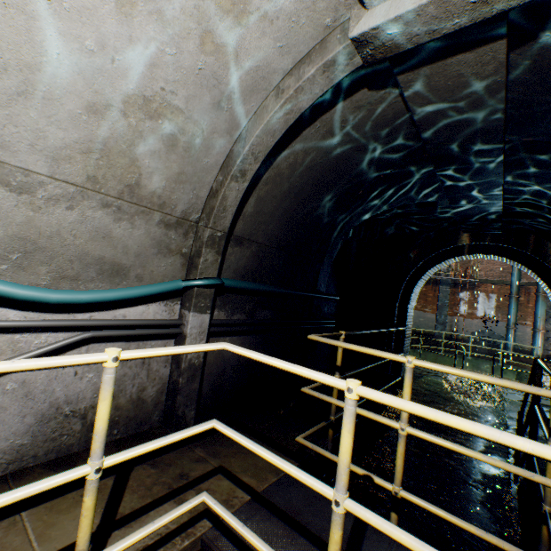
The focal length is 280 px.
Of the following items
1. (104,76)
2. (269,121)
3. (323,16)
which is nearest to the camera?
(104,76)

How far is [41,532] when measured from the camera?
1705 millimetres

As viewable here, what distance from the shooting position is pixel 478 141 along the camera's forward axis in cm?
351

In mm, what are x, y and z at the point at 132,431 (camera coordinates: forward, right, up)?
(2872, -1445, -1578)

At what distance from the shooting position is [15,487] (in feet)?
6.61

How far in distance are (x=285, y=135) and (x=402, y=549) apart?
3.72 meters

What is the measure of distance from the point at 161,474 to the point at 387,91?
419cm

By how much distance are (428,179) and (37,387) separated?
227 inches

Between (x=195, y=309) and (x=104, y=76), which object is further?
(x=195, y=309)

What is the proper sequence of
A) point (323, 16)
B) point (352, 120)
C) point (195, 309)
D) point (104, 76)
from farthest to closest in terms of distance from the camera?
point (352, 120) > point (195, 309) > point (323, 16) > point (104, 76)

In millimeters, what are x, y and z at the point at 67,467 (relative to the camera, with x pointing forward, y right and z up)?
(2285, -1673, -1543)

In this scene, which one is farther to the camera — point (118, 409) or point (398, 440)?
point (118, 409)

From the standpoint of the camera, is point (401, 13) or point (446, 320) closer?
point (401, 13)

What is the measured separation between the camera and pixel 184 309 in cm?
311

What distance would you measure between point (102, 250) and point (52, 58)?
53.3 inches

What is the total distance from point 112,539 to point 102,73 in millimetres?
3060

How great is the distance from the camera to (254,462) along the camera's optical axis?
266cm

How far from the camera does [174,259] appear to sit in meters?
3.04

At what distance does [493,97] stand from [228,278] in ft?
10.9

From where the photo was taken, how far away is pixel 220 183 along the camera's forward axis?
2984 millimetres

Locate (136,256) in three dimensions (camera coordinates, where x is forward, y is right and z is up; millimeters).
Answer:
(2724, -1336, 183)

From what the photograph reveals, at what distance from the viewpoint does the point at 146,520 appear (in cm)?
189

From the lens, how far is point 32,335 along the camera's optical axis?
2.18 metres
